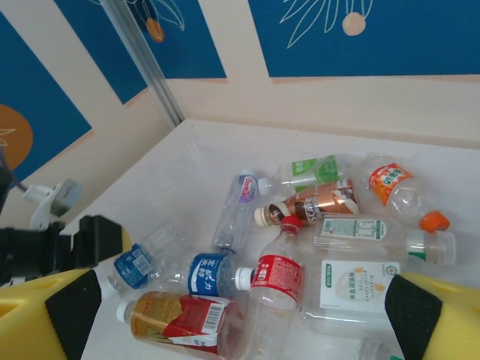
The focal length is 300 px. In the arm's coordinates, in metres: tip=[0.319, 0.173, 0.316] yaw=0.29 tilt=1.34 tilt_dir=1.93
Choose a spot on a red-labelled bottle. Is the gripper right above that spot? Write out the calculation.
Red-labelled bottle: at (277, 280)
Spot straight below the gripper: below the picture
Gap right in the picture: about -0.031 m
Gap up in the picture: about 0.144 m
Picture right, in the arm's axes = (cos(yaw), sin(yaw)) = (cos(0.29), sin(0.29)) = (0.958, 0.286)
Picture up, in the arm's axes = (-sin(yaw), cos(yaw)) = (-0.286, 0.958)
Move = gap right * picture right + gap up * picture up = -0.031 * (0.958, 0.286) + 0.144 * (-0.286, 0.958) = (-0.071, 0.129) m
New position = tip + move = (0.319, 0.173) + (-0.071, 0.129) = (0.248, 0.302) m
Distance to move = sqrt((-0.071)^2 + 0.129^2) = 0.147 m
Lined up (within 0.02 m)? 0.147 >= 0.02, so no
